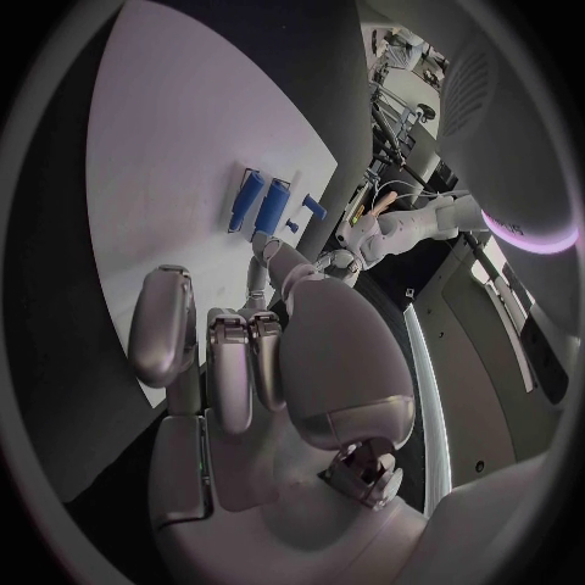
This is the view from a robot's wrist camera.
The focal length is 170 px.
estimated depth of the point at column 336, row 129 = 23 centimeters.
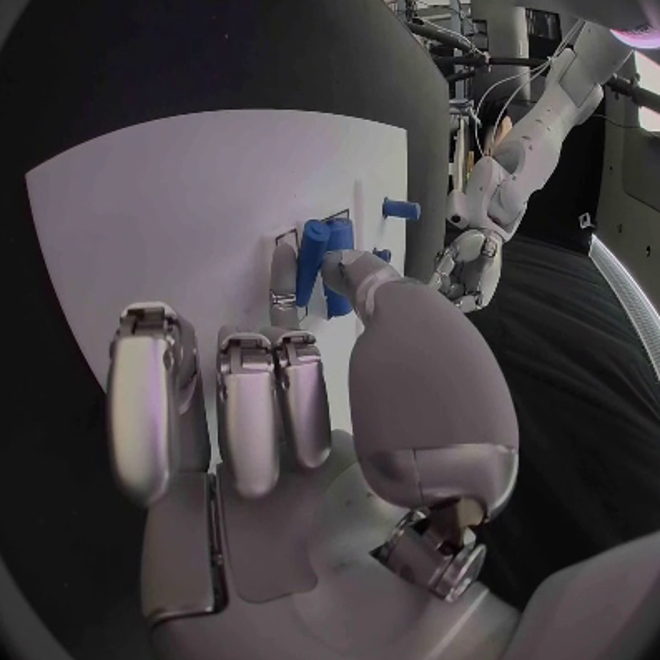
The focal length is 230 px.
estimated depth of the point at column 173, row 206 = 9 centimeters.
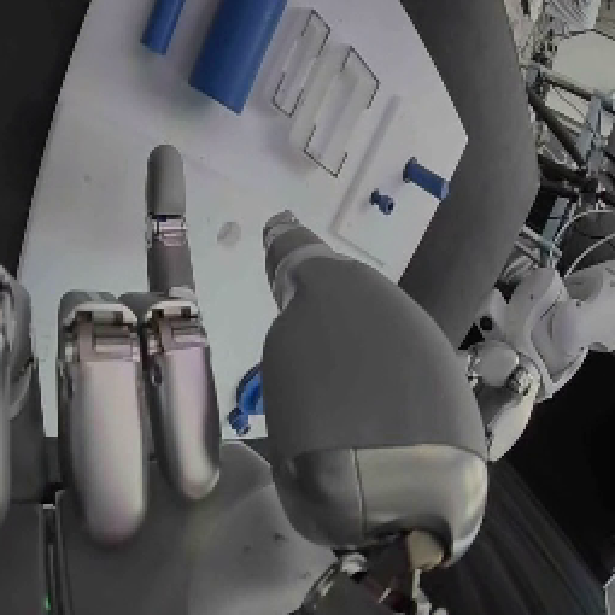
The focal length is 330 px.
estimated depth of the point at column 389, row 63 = 24 centimeters.
